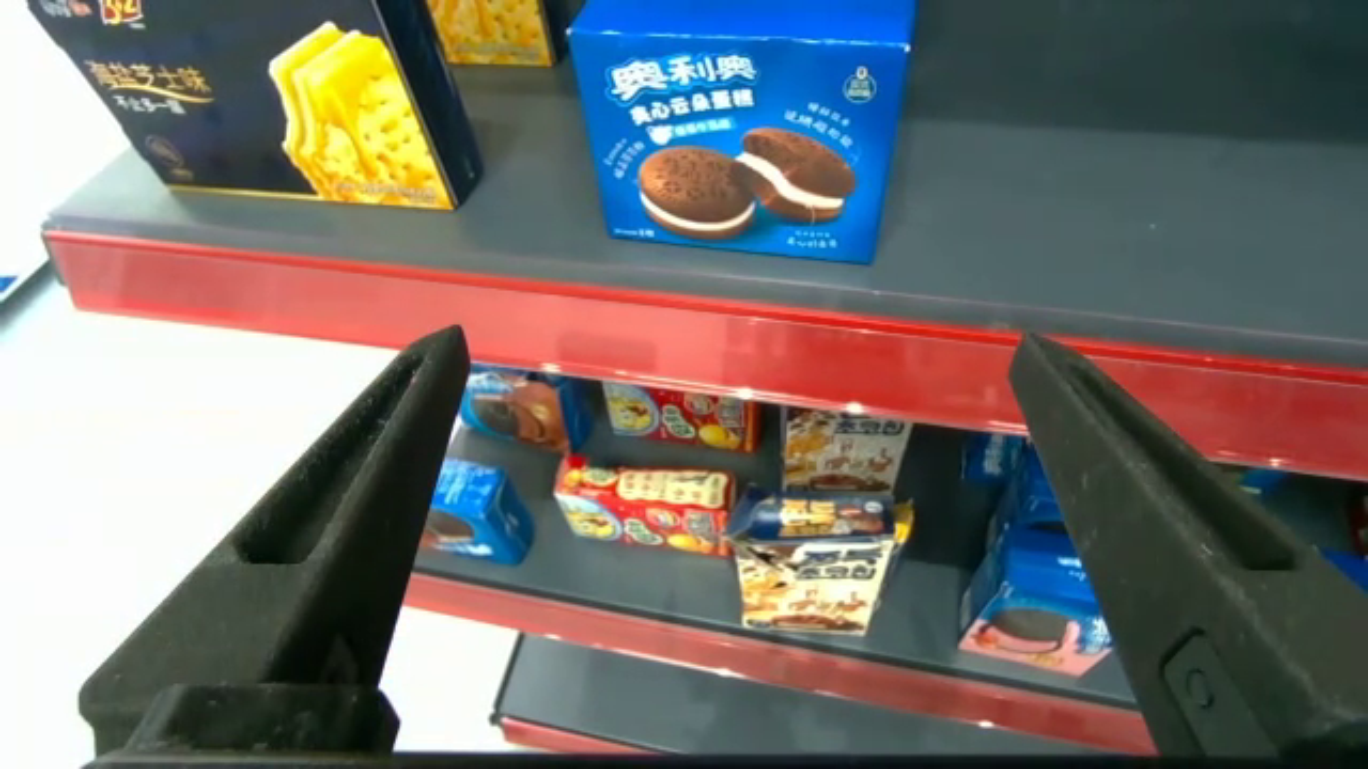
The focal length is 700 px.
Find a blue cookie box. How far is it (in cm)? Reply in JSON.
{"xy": [776, 52], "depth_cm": 19.5}
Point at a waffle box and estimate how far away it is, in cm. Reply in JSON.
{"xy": [278, 99], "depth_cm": 26.1}
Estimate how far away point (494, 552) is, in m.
0.60
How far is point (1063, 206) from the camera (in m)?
0.27
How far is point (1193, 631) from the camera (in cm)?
8.2
